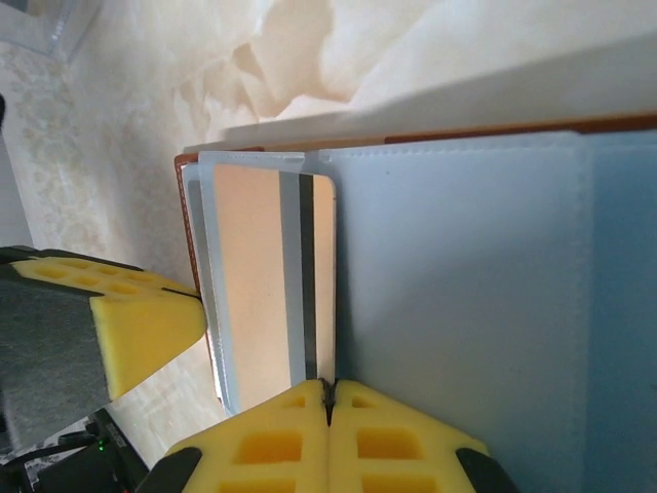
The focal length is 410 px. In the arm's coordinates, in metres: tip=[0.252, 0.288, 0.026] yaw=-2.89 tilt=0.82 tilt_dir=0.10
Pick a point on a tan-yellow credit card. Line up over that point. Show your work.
Tan-yellow credit card: pixel (270, 277)
Going straight down, the gripper lands at: (338, 399)
Gap right in the picture ≈ -0.026 m
Gap up in the picture ≈ 0.023 m
Picture right, in the arm's axes = (cos(yaw), sin(yaw)) = (cos(-2.89), sin(-2.89)) = (-0.969, -0.249)
Picture up, in the arm's axes = (-sin(yaw), cos(yaw)) = (0.249, -0.969)
Move = gap right * picture right + gap up * picture up = -0.026 * (-0.969, -0.249) + 0.023 * (0.249, -0.969) = (0.031, -0.016) m
Goal = tip + move = (0.252, 0.288) + (0.031, -0.016) = (0.283, 0.272) m
Distance to move = sqrt(0.031^2 + (-0.016)^2) = 0.035 m
Lined up to begin with (within 0.02 m)? 0.035 >= 0.02, so no
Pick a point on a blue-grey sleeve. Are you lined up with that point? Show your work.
Blue-grey sleeve: pixel (461, 288)
Going straight down, the gripper lands at: (338, 399)
Gap right in the picture ≈ 0.027 m
Gap up in the picture ≈ 0.037 m
Picture right, in the arm's axes = (cos(yaw), sin(yaw)) = (cos(-2.89), sin(-2.89)) = (-0.969, -0.249)
Picture up, in the arm's axes = (-sin(yaw), cos(yaw)) = (0.249, -0.969)
Move = gap right * picture right + gap up * picture up = 0.027 * (-0.969, -0.249) + 0.037 * (0.249, -0.969) = (-0.017, -0.043) m
Goal = tip + move = (0.252, 0.288) + (-0.017, -0.043) = (0.235, 0.245) m
Distance to move = sqrt((-0.017)^2 + (-0.043)^2) = 0.046 m
Lined up (within 0.02 m)? 0.046 >= 0.02, so no
